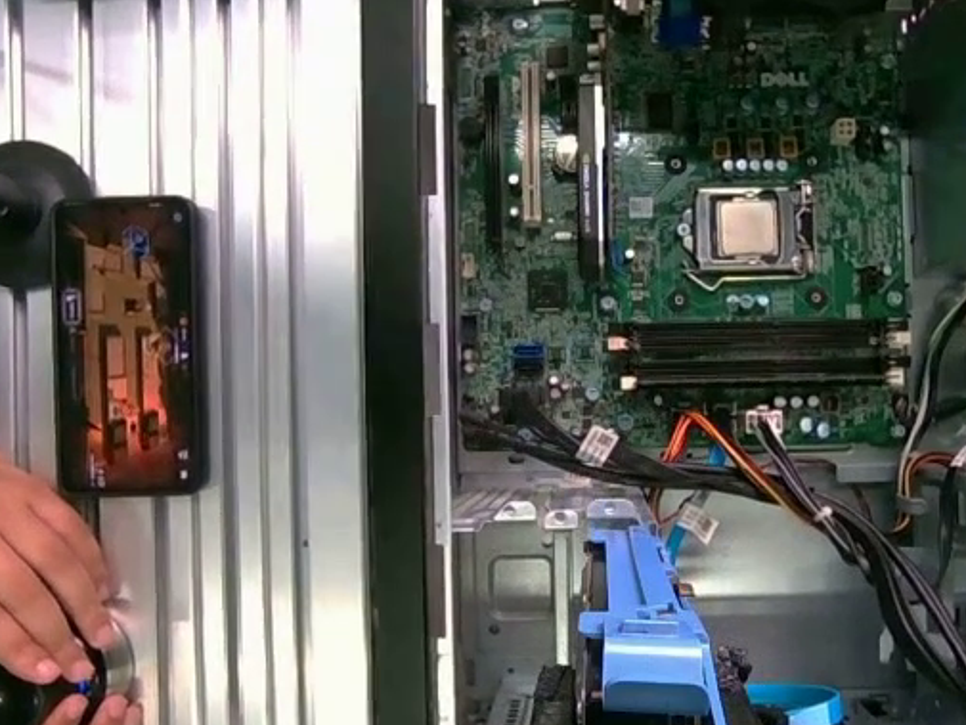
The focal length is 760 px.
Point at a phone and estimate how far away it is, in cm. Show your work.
Pixel: (125, 251)
Endpoints: (124, 197), (133, 493)
Apparent size = √((133 − 124)² + (493 − 197)²) = 296 px
Actual size ≈ 16.4 cm
Distance from the camera = focal length × actual size ÷ apparent size = 760 × 16.4 ÷ 296 = 42.1 cm
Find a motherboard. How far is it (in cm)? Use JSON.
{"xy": [681, 184], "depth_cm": 41.3}
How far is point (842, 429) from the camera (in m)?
0.411
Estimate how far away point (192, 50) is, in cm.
43.1
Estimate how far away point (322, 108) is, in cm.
43.1
